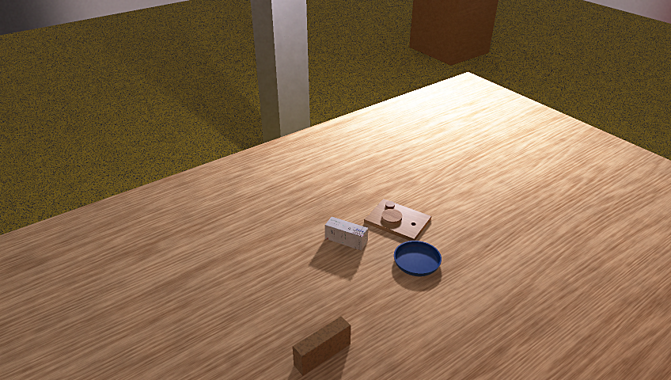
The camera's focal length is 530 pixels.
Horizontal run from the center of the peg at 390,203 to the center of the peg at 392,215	4.1 cm
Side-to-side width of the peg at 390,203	2.0 cm
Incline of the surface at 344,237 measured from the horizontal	90°
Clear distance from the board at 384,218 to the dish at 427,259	1.1 cm
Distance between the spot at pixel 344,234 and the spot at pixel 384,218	10.7 cm
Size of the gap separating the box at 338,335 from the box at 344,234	20.9 cm
